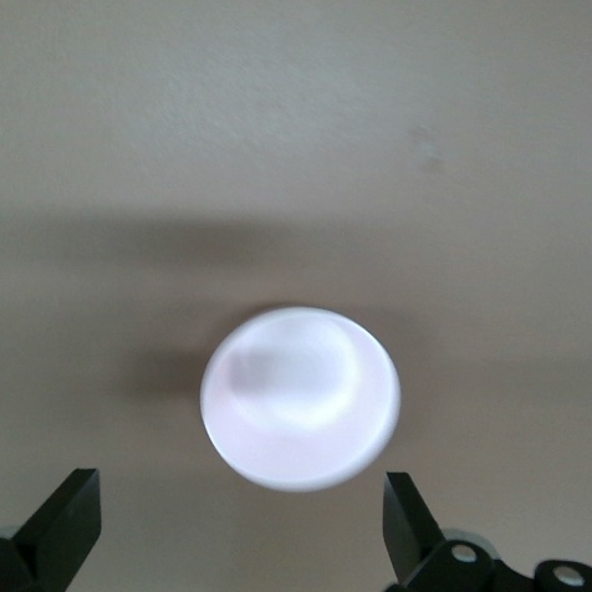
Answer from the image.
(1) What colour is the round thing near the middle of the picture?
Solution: White with a pinkish tint
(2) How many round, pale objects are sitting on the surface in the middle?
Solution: There is one round, pale object.
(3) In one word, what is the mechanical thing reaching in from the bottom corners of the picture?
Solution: Gripper
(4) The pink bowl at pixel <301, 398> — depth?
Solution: 34.7cm
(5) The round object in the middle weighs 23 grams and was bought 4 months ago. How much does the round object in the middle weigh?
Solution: 23 grams
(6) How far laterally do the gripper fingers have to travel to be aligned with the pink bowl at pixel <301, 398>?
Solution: Right 3.0cm
